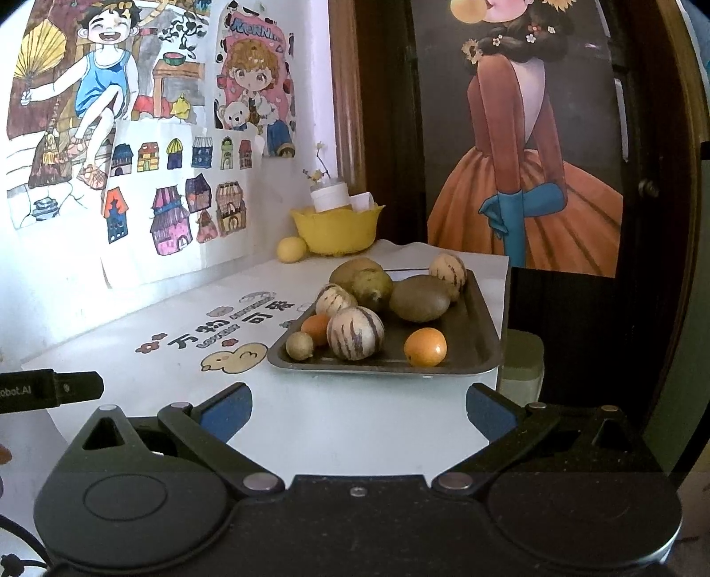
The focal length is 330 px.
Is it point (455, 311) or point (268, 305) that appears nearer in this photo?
point (455, 311)

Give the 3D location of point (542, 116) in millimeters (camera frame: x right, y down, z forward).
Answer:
(517, -529, 711)

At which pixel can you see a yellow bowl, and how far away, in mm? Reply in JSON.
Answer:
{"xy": [335, 229], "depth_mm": 674}

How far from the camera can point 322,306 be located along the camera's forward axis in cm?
36.3

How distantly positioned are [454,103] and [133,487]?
1.040 m

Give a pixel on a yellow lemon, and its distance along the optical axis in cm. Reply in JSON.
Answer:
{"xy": [292, 249], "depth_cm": 68.5}

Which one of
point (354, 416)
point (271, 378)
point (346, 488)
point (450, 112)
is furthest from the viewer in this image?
point (450, 112)

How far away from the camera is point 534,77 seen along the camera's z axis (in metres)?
0.674

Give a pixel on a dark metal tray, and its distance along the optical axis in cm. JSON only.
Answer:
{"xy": [477, 337], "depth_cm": 30.7}

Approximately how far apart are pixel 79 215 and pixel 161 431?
1.505ft

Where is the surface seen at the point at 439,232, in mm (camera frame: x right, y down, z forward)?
(249, -224, 982)

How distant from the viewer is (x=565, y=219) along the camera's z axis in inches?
31.04

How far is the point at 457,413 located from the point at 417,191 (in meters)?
0.863

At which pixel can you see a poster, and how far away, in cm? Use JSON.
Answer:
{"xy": [533, 178], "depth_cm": 79.2}

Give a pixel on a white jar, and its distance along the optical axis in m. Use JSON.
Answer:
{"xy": [331, 198], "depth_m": 0.691}

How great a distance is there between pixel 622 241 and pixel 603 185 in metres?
0.171

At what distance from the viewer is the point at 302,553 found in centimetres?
3.8

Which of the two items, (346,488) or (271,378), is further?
(271,378)

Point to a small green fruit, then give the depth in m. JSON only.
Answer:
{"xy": [300, 345], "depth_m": 0.298}

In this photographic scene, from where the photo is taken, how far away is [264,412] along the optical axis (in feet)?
0.770

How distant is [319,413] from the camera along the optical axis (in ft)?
0.764

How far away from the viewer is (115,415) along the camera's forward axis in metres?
0.069

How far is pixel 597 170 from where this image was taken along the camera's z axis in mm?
693
